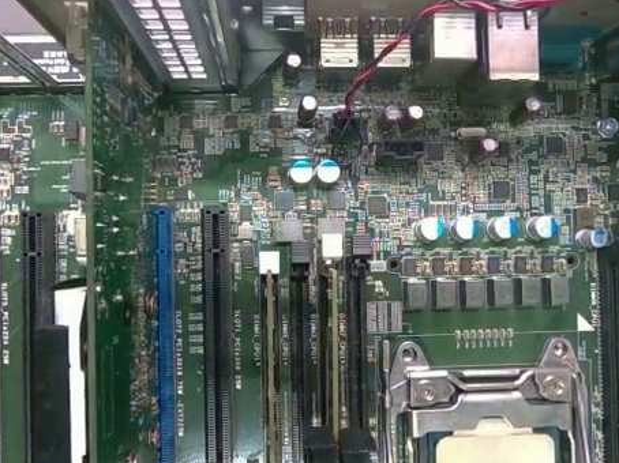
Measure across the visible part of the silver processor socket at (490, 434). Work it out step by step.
Actual size ≈ 7.1 cm
Endpoints: (388, 438), (587, 432)
Apparent size = √((587 − 388)² + (438 − 432)²) = 199 px
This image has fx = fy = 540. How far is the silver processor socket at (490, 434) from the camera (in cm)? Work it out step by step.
Distance from the camera = focal length × actual size ÷ apparent size = 540 × 7.1 ÷ 199 = 19.3 cm
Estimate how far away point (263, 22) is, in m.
0.169
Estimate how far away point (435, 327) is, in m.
0.195
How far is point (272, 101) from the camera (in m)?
0.195
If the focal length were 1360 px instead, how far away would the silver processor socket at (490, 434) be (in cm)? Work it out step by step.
Distance from the camera = focal length × actual size ÷ apparent size = 1360 × 7.1 ÷ 199 = 48.5 cm
